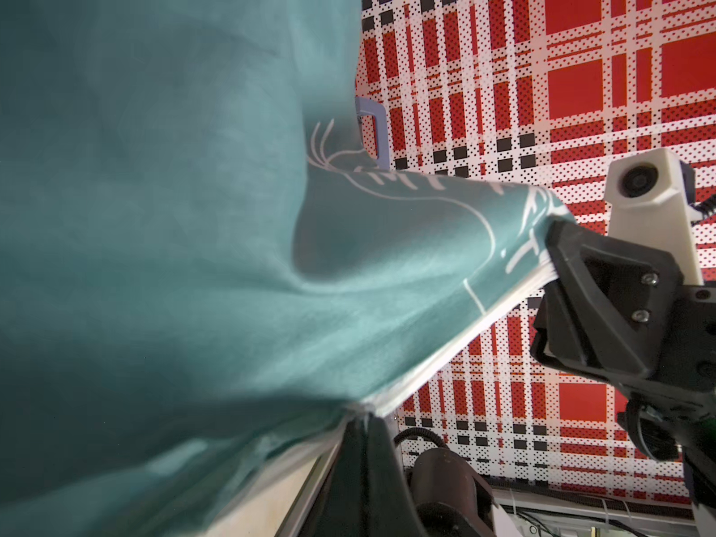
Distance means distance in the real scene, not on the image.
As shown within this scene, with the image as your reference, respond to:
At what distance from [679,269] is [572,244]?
77 millimetres

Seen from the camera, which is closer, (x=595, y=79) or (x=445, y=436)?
(x=595, y=79)

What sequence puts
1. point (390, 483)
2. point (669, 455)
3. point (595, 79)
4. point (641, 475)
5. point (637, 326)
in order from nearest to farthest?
point (390, 483) → point (637, 326) → point (669, 455) → point (595, 79) → point (641, 475)

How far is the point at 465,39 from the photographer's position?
48.9cm

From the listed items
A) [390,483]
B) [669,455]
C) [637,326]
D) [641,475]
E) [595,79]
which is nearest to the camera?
[390,483]

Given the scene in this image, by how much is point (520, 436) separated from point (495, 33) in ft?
2.18

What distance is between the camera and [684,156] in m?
0.42

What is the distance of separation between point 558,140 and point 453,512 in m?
0.50

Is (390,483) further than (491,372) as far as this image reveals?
No

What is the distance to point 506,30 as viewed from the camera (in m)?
0.47

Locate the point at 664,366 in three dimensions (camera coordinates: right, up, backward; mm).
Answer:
(155, -47, -151)

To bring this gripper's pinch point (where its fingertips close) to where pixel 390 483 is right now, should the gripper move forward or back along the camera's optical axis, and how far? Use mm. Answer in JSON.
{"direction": "back", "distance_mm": 29}

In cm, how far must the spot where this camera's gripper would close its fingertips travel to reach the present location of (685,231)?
22.9

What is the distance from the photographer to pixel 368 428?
8.4 cm

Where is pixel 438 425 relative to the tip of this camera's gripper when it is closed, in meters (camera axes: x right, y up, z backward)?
(0.165, -0.253, -0.523)

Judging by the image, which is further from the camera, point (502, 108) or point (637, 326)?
point (502, 108)

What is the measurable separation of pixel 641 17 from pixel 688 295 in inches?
18.96

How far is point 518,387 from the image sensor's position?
1.824 ft

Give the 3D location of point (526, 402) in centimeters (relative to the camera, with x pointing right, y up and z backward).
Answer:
(31.3, -23.4, -55.7)

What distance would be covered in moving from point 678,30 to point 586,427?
0.59 meters

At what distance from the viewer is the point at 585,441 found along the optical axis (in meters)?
0.54

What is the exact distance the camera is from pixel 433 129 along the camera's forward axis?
526 millimetres

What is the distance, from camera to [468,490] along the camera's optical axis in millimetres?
273

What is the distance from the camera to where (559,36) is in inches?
17.67

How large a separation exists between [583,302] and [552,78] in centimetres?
46.4

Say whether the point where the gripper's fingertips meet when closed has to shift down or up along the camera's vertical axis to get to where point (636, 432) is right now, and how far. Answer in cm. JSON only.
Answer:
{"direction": "down", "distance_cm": 5.0}

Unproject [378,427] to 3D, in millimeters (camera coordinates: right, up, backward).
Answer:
(6, -42, -84)
